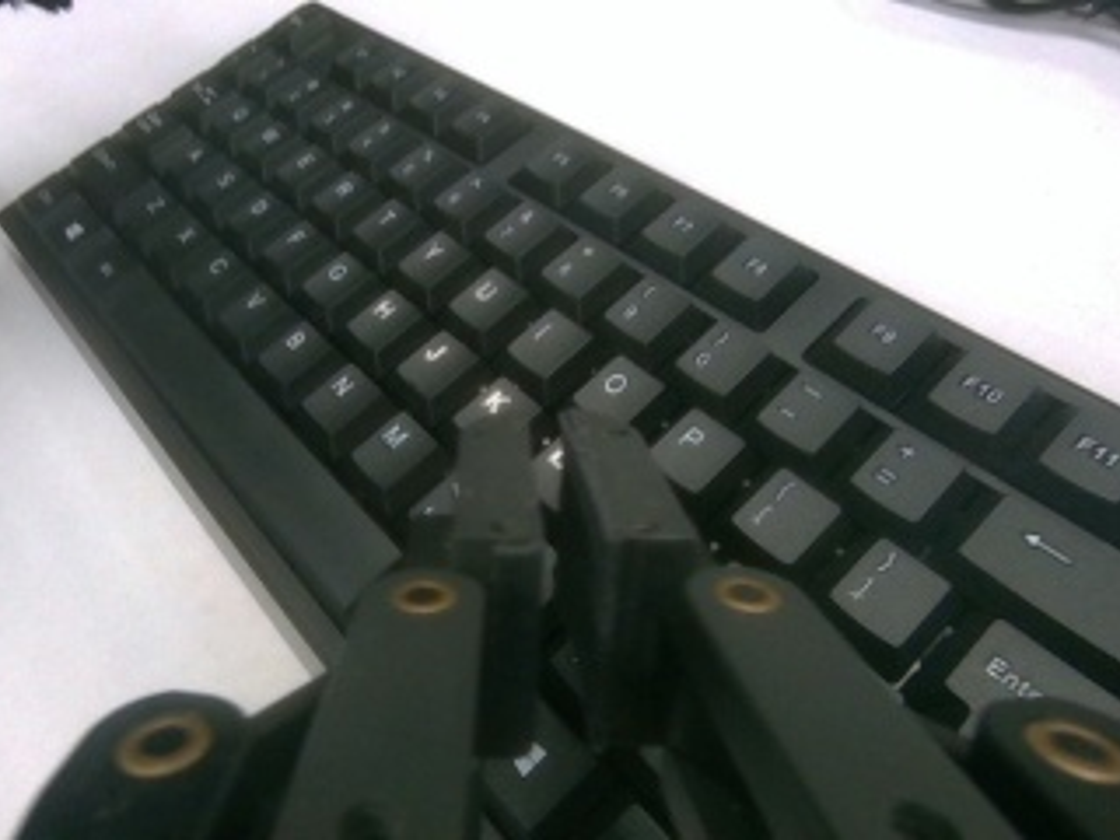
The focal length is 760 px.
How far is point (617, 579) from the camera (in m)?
0.074
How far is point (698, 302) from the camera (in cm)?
15.9
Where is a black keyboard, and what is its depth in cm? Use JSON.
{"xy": [355, 264], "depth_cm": 18.0}
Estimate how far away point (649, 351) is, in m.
0.150
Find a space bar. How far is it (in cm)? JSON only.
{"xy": [334, 544], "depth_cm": 14.3}
